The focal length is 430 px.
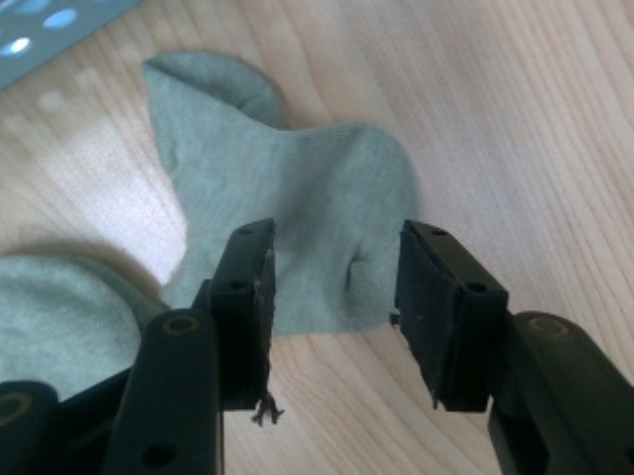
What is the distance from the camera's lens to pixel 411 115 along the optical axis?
5.96 inches

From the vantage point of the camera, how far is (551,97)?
0.156 meters

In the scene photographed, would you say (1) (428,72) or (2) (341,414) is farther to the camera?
(2) (341,414)

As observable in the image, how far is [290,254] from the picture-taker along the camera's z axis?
0.148m

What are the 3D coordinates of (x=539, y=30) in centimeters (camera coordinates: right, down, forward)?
(7.6, -7.1, 15.1)

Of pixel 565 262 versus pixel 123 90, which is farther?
pixel 565 262

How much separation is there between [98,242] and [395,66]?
11.9 cm

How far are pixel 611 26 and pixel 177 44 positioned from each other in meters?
0.149

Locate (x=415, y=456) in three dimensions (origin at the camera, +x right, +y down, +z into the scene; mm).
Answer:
(41, 91, 181)

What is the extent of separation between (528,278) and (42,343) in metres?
0.175

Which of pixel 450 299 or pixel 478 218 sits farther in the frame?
pixel 478 218

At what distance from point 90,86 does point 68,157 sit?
0.025 metres

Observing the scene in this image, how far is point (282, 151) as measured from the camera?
0.426ft

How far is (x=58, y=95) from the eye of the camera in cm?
13.6

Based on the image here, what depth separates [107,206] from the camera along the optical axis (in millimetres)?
145

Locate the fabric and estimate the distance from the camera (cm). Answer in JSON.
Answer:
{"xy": [292, 220], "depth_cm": 14.4}

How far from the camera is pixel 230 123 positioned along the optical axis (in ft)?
0.445

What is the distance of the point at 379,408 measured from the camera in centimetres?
17.4
